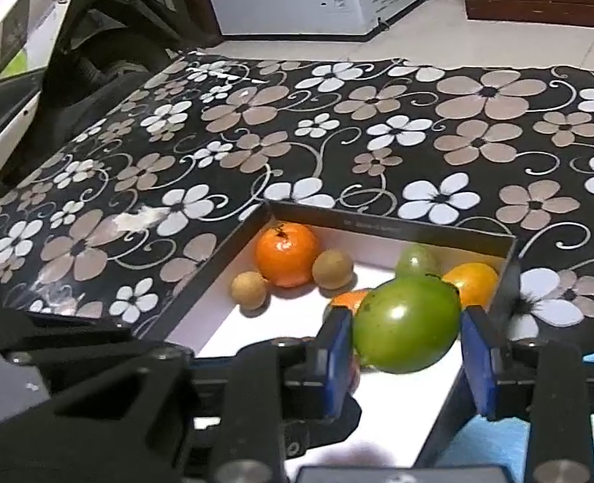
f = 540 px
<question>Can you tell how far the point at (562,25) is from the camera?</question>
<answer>155.9 cm.</answer>
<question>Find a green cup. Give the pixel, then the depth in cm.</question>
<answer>I can't find the green cup in this picture.</answer>
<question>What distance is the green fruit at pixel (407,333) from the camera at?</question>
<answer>13.9 cm.</answer>
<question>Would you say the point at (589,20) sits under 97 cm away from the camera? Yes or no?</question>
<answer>No.</answer>
